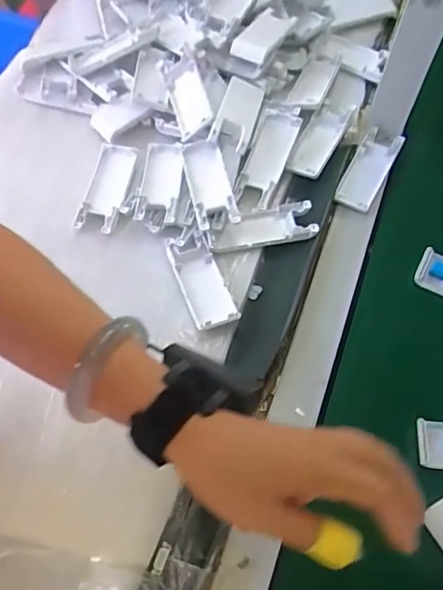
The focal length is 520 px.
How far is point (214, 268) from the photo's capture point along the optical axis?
1.657ft

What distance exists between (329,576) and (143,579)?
0.604 feet

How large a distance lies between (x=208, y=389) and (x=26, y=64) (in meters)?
0.478

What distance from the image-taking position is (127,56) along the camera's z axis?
600 millimetres

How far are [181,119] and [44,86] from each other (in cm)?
16.2

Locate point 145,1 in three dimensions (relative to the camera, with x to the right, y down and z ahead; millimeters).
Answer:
(-93, -348, 681)

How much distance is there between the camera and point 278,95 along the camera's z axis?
25.09 inches

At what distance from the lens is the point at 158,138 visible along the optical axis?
58.1 cm

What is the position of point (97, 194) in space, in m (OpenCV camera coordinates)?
(-0.134, -0.105, 0.575)

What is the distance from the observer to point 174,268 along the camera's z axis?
50.2cm

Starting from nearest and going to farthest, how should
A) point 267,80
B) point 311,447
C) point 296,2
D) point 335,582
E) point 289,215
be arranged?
point 311,447
point 335,582
point 289,215
point 267,80
point 296,2

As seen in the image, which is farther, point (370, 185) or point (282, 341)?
point (370, 185)

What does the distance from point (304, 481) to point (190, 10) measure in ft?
1.842

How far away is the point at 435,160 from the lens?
67.2 centimetres

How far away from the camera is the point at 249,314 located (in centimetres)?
49.0

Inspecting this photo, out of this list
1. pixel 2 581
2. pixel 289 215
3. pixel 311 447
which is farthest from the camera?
pixel 289 215

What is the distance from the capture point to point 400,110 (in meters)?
0.584

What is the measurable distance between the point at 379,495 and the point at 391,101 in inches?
17.48

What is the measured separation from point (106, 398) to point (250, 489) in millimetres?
100

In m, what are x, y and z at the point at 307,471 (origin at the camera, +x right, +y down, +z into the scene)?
(0.044, 0.092, 0.264)

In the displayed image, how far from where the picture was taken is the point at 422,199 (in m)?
0.692

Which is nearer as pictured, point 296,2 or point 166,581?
point 166,581
